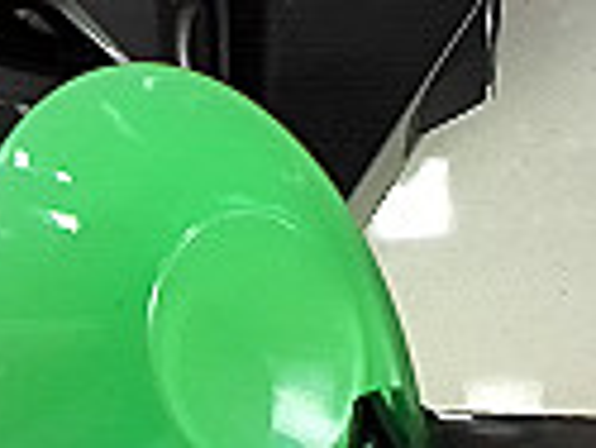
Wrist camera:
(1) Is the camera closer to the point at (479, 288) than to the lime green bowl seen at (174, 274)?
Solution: no
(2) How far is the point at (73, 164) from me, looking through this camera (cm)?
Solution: 17.3 cm
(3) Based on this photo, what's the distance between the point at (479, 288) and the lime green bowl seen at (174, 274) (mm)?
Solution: 624 mm
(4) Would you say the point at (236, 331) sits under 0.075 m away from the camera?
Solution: no
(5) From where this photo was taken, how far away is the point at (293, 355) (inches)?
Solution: 6.5 in
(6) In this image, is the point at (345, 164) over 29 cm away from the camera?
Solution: yes
